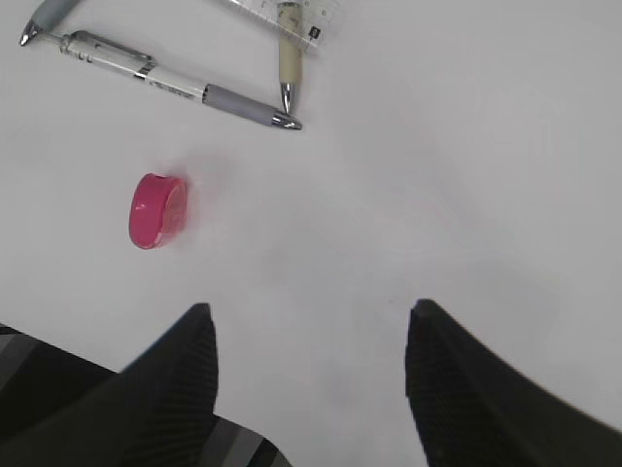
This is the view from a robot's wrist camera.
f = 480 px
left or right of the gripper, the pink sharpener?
left

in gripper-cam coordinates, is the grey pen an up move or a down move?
up

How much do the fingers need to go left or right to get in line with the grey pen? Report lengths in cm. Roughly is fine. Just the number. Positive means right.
-7

